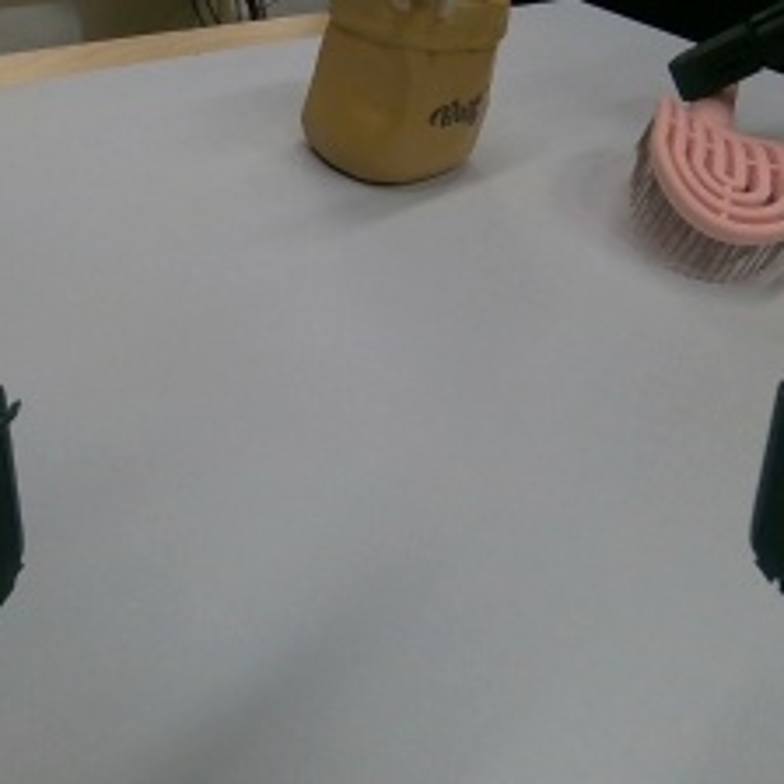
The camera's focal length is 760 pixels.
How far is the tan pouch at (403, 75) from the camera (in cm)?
30.1
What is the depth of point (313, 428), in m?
0.216
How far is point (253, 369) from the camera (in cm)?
23.4
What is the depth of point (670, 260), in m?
0.318
